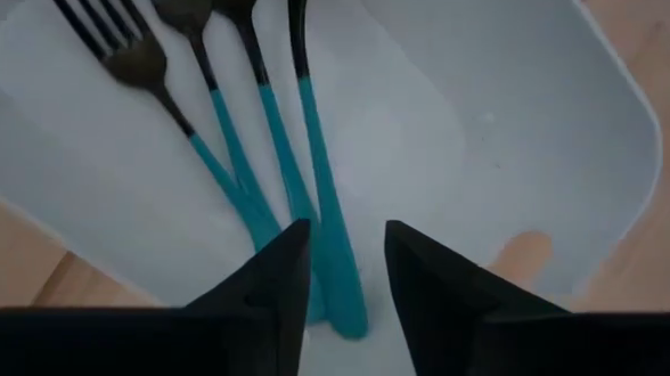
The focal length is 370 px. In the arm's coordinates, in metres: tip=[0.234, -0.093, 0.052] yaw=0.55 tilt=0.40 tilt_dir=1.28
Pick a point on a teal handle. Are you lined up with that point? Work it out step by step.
Teal handle: at (246, 181)
Where the gripper would land: (303, 206)
Gap right in the image ≈ -0.025 m
Gap up in the image ≈ 0.012 m
Image right, in the arm's axes = (cos(yaw), sin(yaw)) = (cos(0.55), sin(0.55)) = (0.853, 0.523)
Image up, in the arm's axes = (-sin(yaw), cos(yaw)) = (-0.523, 0.853)
Move = gap right × image right + gap up × image up = -0.025 × (0.853, 0.523) + 0.012 × (-0.523, 0.853) = (-0.028, -0.003) m
Goal = tip + move = (0.234, -0.093) + (-0.028, -0.003) = (0.206, -0.096) m
Distance to move = √((-0.028)² + (-0.003)²) = 0.028 m
Lined up (within 0.02 m)? 0.028 ≥ 0.02, so no
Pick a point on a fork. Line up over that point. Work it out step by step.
Fork: at (130, 55)
Where the gripper would land: (303, 206)
Gap right in the image ≈ -0.067 m
Gap up in the image ≈ 0.061 m
Image right, in the arm's axes = (cos(yaw), sin(yaw)) = (cos(0.55), sin(0.55)) = (0.853, 0.523)
Image up, in the arm's axes = (-sin(yaw), cos(yaw)) = (-0.523, 0.853)
Move = gap right × image right + gap up × image up = -0.067 × (0.853, 0.523) + 0.061 × (-0.523, 0.853) = (-0.089, 0.017) m
Goal = tip + move = (0.234, -0.093) + (-0.089, 0.017) = (0.145, -0.076) m
Distance to move = √((-0.089)² + 0.017²) = 0.091 m
Already lined up (within 0.02 m)? 0.091 ≥ 0.02, so no
